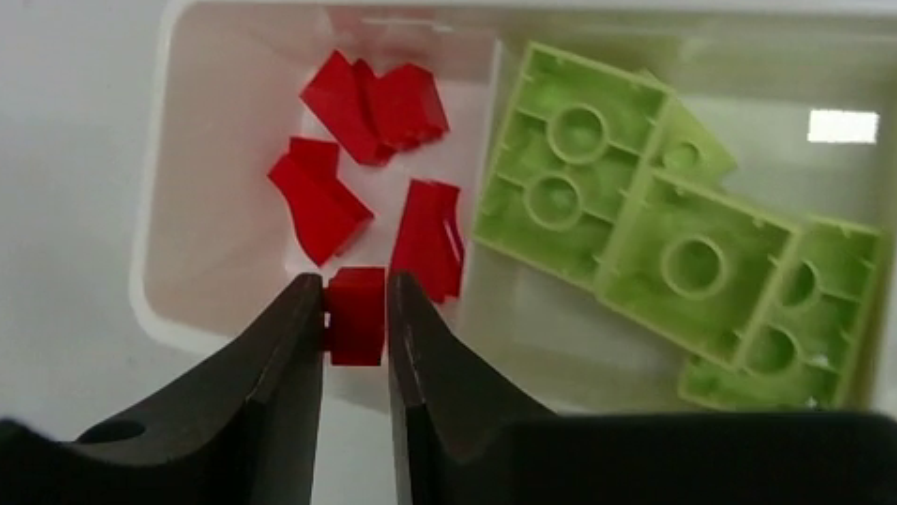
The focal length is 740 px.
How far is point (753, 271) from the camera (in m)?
0.143
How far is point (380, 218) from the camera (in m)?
0.234
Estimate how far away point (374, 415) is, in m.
0.238
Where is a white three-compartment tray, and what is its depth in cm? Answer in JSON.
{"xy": [837, 83], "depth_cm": 16.7}
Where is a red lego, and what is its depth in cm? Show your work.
Pixel: (353, 297)
Opposite edges: (355, 267), (355, 365)
Size in the image = 365 - 267 = 98 px
Real size ~ 1.9 cm
Distance from the camera = focal length * real size / size in the image = 740 * 1.9 / 98 = 14.3 cm
